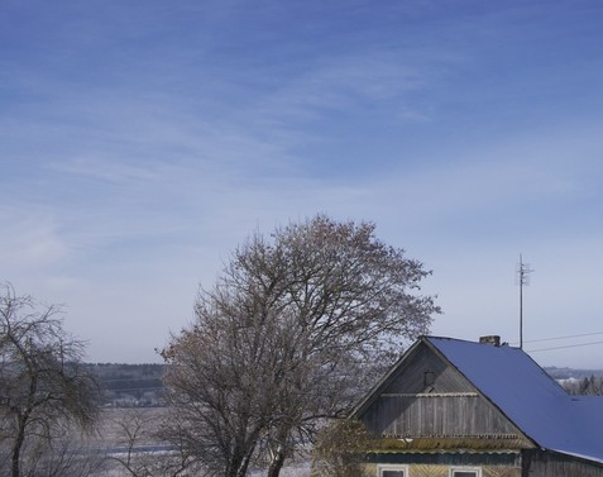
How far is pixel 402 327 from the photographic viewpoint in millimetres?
38460

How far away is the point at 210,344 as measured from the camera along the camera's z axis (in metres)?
34.0

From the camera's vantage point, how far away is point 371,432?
96.1 ft

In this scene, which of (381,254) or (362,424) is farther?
(381,254)

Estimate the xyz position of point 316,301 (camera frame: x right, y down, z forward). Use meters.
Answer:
(0.61, 2.52, 37.44)

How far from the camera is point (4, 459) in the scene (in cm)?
4021

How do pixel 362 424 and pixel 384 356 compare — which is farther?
pixel 384 356

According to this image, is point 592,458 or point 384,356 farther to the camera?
point 384,356

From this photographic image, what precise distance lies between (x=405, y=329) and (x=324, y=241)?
492 cm

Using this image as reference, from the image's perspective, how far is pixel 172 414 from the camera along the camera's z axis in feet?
108

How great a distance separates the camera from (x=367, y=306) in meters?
37.8

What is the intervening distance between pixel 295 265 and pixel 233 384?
248 inches

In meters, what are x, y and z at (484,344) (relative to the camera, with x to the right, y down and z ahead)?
(6.43, 3.73, 32.86)

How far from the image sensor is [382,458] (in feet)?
94.9

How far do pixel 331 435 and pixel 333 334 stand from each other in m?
8.87

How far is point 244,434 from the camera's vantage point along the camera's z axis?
107 ft

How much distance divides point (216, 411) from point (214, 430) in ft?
2.19

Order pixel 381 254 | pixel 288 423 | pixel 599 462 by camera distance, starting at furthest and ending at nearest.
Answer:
pixel 381 254 > pixel 288 423 > pixel 599 462

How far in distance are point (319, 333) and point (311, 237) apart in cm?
429

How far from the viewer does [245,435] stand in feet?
108

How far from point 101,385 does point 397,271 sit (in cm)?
1455

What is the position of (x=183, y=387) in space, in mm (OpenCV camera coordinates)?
(-4102, 5215, 32831)

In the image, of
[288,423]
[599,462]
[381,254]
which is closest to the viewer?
[599,462]
